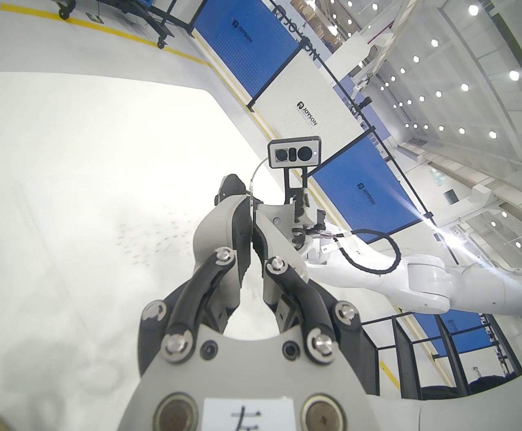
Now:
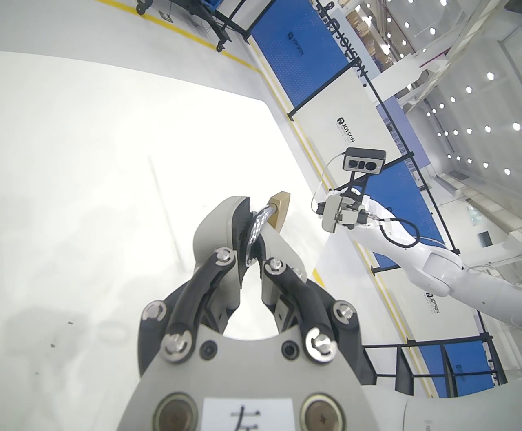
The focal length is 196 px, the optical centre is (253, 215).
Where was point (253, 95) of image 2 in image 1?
[207, 90]
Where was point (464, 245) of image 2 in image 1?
[433, 205]
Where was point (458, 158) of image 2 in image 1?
[415, 126]
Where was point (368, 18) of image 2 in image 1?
[312, 1]
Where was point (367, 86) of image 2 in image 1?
[321, 68]
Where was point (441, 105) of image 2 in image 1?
[392, 78]
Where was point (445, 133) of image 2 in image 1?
[400, 104]
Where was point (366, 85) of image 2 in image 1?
[320, 67]
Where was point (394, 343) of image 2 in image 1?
[386, 312]
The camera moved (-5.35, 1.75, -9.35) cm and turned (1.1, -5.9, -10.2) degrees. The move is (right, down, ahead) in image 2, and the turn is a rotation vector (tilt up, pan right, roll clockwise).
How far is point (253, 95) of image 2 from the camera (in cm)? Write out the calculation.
Match in image 1: (207, 90)
Lens distortion: small
Without the rotation = (207, 90) rotated by (-1.1, 5.9, 10.2) degrees = (250, 93)
Parallax in x = 250 - 253 = -3 px, too small to triangulate
Depth by eye ≈ 247.2 cm
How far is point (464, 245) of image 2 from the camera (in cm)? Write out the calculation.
Match in image 1: (433, 205)
Lens distortion: too large to triangulate
Depth by eye ≈ 398.7 cm
